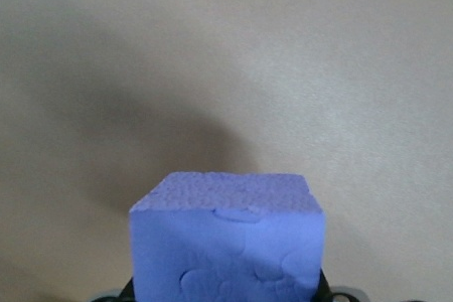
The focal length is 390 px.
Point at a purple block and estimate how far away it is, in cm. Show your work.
Pixel: (228, 245)
Edge pixels: (134, 266), (320, 266)
Apparent span = 320 - 134 = 186 px
Real span ~ 5.4 cm
Depth = focal length * real span / apparent span = 390 * 5.4 / 186 = 11.3 cm
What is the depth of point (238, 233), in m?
0.110
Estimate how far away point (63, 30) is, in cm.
22.8
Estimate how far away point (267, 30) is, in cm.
23.4
